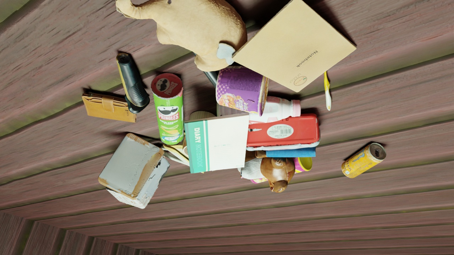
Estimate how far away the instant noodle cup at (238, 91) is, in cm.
68.9
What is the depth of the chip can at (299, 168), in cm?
105.1
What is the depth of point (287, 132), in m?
0.828
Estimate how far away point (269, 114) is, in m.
0.750
